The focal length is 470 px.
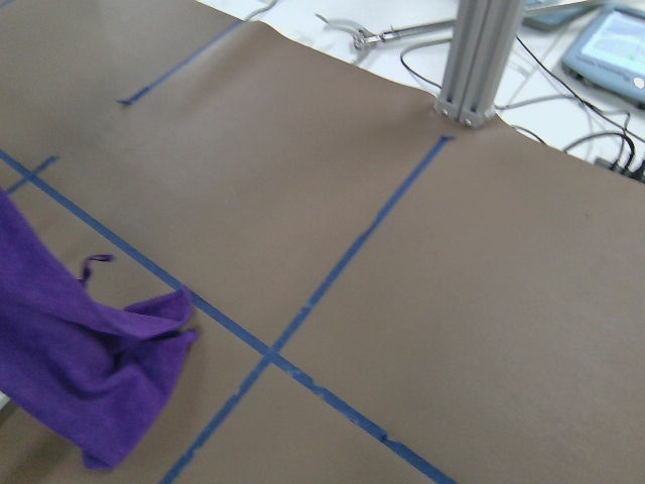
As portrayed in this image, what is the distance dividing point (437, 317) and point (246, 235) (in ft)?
0.69

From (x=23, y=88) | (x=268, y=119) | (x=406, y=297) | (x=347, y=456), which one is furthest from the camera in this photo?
(x=23, y=88)

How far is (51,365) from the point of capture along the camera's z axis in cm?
36.7

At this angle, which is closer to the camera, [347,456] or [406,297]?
[347,456]

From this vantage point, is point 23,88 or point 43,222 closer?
point 43,222

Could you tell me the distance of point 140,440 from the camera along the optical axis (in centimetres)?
39.9

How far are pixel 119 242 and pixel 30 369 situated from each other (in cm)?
16.8

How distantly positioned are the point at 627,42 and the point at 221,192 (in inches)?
25.79

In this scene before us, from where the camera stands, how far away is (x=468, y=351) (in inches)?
16.64

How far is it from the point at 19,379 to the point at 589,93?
0.78m

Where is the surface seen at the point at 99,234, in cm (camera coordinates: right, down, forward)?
(-24.1, -0.6, 50.0)

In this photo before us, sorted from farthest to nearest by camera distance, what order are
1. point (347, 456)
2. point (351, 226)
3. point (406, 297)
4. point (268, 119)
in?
point (268, 119) → point (351, 226) → point (406, 297) → point (347, 456)

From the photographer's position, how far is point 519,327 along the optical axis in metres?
0.43

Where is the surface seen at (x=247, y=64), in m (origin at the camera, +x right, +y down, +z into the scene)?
(-0.100, -0.232, 0.613)

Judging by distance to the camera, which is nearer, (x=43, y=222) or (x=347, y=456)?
(x=347, y=456)

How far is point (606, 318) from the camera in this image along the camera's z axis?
431 mm

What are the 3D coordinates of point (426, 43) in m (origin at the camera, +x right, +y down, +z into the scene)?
(0.169, -0.323, 0.766)

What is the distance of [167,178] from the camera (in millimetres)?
530

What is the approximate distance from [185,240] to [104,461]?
0.21m

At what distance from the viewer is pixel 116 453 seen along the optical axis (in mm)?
385

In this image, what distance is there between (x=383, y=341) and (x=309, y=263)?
0.349 ft

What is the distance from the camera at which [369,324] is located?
1.439ft

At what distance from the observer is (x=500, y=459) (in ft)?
1.25
